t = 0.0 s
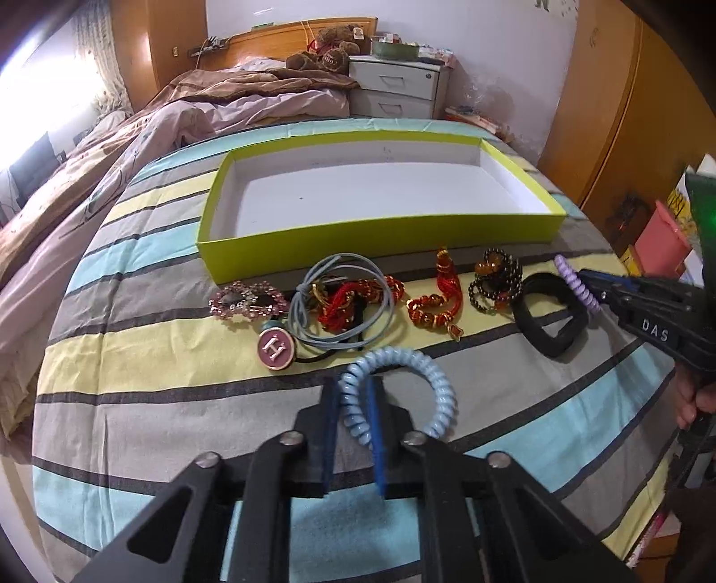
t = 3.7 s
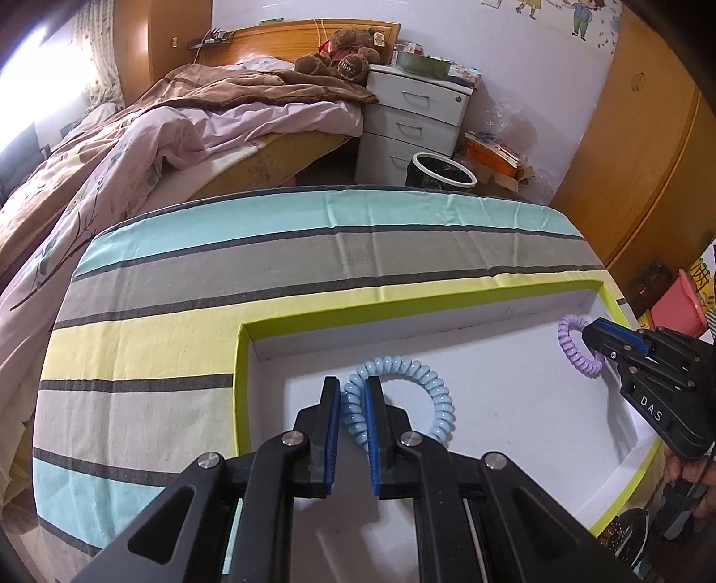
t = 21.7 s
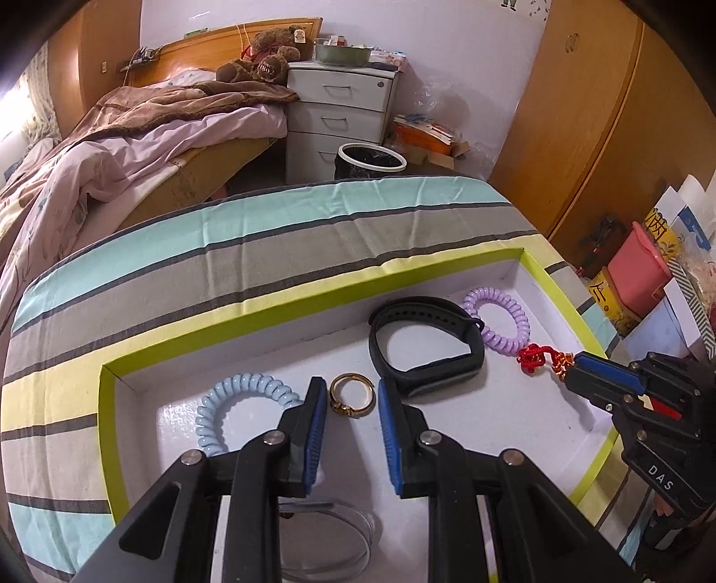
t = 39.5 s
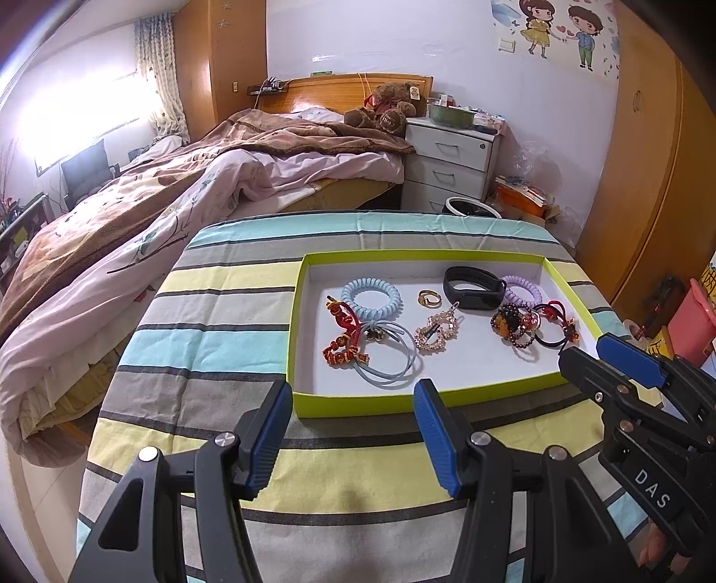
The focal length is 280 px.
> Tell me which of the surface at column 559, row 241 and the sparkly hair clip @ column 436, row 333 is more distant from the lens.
surface at column 559, row 241
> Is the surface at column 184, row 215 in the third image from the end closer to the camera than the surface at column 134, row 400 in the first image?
No
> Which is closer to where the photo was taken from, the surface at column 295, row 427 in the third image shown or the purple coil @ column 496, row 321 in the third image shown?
surface at column 295, row 427 in the third image shown
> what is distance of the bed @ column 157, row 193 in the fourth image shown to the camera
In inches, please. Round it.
24
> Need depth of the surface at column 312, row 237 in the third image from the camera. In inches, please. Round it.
8
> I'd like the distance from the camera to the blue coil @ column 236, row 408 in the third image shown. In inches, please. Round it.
5
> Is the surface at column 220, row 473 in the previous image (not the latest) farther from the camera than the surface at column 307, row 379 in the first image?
No
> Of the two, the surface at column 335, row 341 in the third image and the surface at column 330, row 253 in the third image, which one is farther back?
surface at column 330, row 253 in the third image
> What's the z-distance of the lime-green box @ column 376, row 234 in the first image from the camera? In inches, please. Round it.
6
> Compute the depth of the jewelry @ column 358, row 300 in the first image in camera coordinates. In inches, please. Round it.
6
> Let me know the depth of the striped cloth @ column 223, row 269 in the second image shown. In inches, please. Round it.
7
